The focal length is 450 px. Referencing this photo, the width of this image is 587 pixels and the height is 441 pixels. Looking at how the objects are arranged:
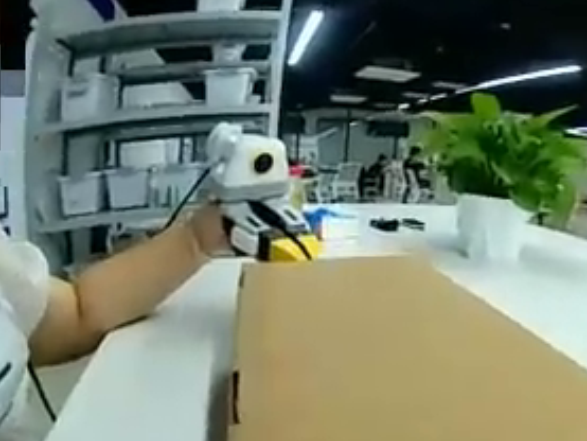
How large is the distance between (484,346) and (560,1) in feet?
13.20

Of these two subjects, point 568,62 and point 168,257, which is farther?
point 568,62

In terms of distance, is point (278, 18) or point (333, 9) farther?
point (333, 9)

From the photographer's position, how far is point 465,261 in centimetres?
80.3

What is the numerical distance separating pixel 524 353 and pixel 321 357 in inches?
3.46

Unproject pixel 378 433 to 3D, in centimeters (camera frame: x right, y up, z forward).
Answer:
(2.4, -6.3, 12.0)

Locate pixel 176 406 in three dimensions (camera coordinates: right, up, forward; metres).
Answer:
(-0.095, -0.133, 0.313)

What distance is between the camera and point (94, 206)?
8.628ft

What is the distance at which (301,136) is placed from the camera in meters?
5.77

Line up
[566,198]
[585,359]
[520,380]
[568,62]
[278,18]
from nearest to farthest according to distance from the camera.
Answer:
[520,380] → [585,359] → [566,198] → [278,18] → [568,62]

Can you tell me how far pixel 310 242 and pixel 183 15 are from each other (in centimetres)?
243.0

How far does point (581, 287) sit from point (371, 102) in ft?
17.29

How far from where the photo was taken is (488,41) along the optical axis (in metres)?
4.30

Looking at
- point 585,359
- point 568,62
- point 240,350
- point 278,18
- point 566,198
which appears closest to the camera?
point 240,350

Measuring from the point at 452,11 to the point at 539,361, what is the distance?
14.681ft

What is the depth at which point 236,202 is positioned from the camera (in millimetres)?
455

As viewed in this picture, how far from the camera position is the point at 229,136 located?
17.69 inches

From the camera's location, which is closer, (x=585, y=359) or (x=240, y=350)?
(x=240, y=350)

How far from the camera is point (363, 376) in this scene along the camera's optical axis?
15.9 cm

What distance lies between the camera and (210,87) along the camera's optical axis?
264.7 centimetres

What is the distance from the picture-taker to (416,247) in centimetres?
94.5

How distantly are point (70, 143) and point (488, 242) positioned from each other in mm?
2973

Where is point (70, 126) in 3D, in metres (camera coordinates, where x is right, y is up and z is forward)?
(-1.383, 0.638, 2.457)
